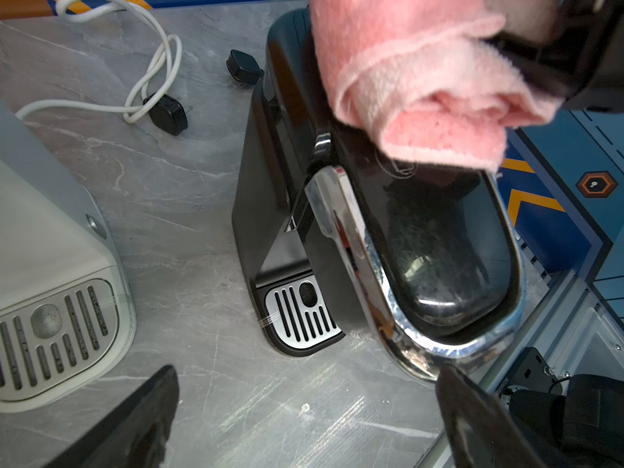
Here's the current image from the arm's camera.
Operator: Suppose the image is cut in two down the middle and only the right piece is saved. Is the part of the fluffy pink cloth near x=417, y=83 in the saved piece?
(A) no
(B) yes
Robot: B
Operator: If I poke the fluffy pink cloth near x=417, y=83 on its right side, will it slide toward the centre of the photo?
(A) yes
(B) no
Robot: A
